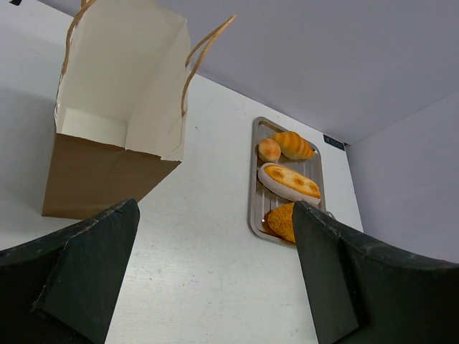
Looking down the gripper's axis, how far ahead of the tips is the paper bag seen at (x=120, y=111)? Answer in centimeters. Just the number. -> 34.2
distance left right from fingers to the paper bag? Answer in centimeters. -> left: 19.2
